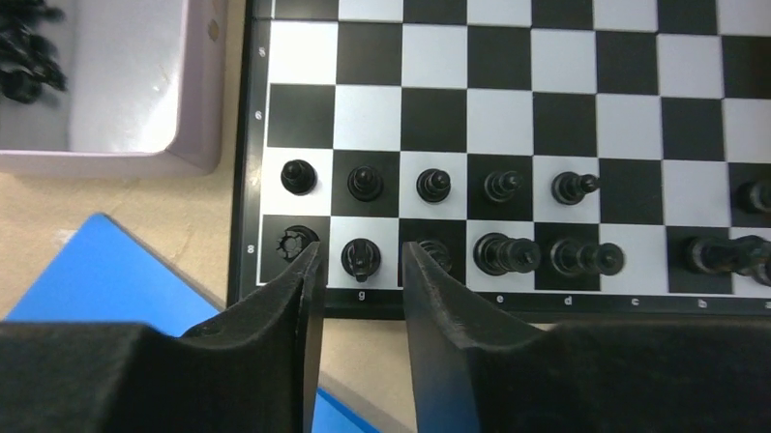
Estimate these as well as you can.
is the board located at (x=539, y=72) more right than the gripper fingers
yes
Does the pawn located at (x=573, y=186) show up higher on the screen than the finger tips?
yes
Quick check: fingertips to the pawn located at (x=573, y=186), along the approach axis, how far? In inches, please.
1.8 in
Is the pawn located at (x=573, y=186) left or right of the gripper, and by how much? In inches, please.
3.7 in to the right
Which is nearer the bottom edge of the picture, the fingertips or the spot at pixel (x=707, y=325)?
the spot at pixel (x=707, y=325)
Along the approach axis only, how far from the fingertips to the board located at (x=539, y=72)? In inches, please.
3.8 in
